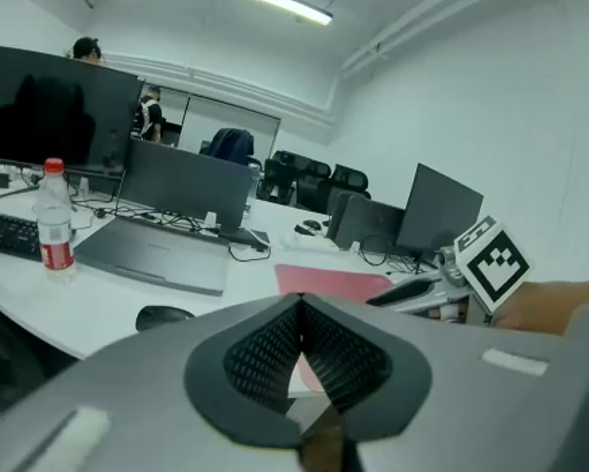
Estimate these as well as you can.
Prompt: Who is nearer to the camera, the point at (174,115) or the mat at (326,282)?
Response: the mat at (326,282)

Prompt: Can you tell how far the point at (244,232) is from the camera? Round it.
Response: approx. 73 centimetres

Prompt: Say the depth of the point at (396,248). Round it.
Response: approx. 96 centimetres

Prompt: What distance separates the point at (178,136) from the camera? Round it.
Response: approx. 303 centimetres

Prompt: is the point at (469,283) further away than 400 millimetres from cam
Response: no

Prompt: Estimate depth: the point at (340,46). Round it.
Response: approx. 237 centimetres

